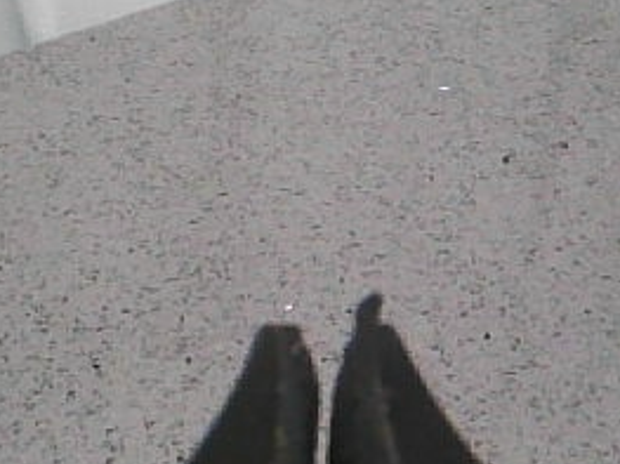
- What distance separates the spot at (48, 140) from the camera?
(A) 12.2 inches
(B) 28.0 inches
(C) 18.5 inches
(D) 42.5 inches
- (C)
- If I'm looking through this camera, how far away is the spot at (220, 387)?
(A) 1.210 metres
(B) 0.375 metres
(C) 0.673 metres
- (B)
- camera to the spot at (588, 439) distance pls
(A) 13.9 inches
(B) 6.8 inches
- (A)
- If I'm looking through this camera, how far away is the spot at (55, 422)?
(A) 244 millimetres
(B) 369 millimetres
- (B)
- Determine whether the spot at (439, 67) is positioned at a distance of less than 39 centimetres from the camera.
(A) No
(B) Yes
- (A)
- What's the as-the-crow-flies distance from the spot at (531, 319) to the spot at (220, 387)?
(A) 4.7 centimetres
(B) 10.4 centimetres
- (B)
